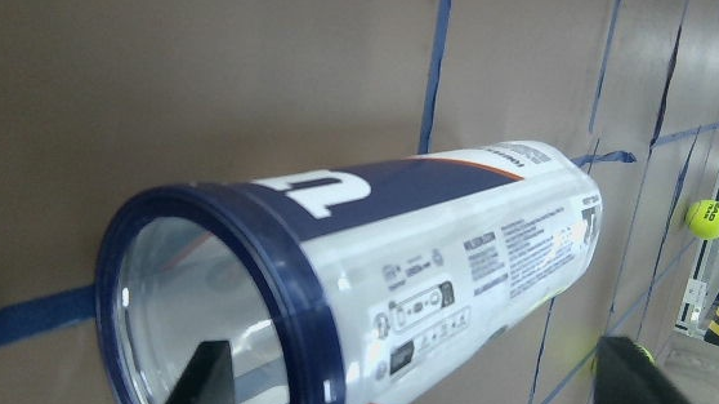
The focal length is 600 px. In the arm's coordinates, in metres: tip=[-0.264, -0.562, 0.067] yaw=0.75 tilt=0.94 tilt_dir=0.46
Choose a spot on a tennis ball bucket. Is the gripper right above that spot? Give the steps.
Tennis ball bucket: at (352, 284)
Spot straight below the gripper: (413, 348)
Error right in the image ~ -0.021 m
Error up in the image ~ 0.029 m
Image right, in the arm's axes = (cos(yaw), sin(yaw)) = (cos(0.75), sin(0.75)) = (0.732, 0.682)
Image up, in the arm's axes = (-sin(yaw), cos(yaw)) = (-0.682, 0.732)
Move = error right * image right + error up * image up = -0.021 * (0.732, 0.682) + 0.029 * (-0.682, 0.732) = (-0.035, 0.007) m
New position = tip + move = (-0.264, -0.562) + (-0.035, 0.007) = (-0.299, -0.555) m
Distance to move = sqrt((-0.035)**2 + 0.007**2) = 0.036 m
Lined up (within 0.02 m)? 0.036 >= 0.02, so no
